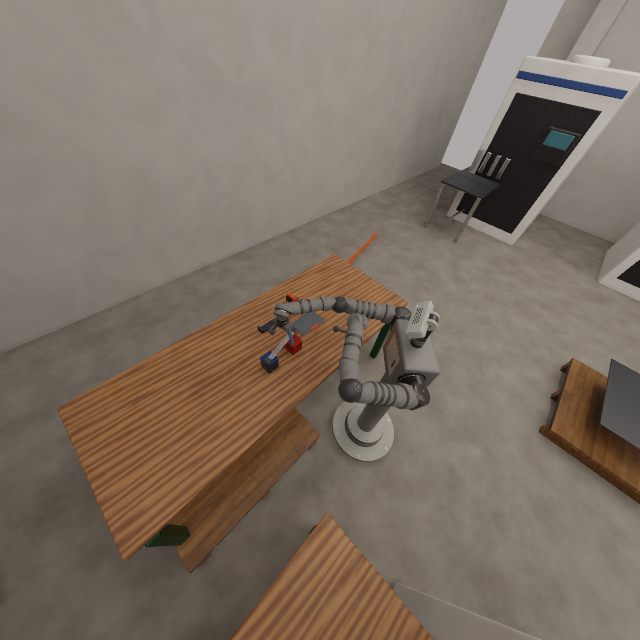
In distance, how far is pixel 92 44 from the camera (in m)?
1.751

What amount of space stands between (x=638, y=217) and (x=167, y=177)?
25.264 feet

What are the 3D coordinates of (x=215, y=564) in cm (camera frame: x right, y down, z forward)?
(-66.4, 155.4, 163.5)

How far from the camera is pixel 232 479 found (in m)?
1.801

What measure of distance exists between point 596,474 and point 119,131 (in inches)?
194.58

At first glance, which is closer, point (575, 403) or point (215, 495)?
point (215, 495)

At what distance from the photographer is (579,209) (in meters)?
5.205

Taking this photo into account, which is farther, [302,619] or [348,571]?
[348,571]

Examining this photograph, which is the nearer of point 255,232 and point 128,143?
point 128,143

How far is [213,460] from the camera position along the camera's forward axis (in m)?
1.265

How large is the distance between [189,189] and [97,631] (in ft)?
11.104

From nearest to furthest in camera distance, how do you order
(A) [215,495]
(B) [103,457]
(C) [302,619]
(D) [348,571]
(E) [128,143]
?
(C) [302,619], (D) [348,571], (B) [103,457], (A) [215,495], (E) [128,143]

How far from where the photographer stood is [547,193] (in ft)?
12.935

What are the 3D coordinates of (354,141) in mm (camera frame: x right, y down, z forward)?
(552, -2858, 4116)

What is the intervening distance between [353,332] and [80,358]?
9.056ft

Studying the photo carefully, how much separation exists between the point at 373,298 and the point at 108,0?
8.854 feet

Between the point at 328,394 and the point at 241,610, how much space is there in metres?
1.476

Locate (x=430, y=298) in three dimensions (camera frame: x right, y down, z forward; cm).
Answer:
(149.8, -29.1, 348.4)

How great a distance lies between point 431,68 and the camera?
14.554 feet

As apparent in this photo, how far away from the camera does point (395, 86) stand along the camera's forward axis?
4062 millimetres

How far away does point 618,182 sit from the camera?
468.9cm

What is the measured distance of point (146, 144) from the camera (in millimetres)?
2266

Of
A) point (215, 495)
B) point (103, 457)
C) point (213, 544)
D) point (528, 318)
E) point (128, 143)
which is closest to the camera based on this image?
point (103, 457)
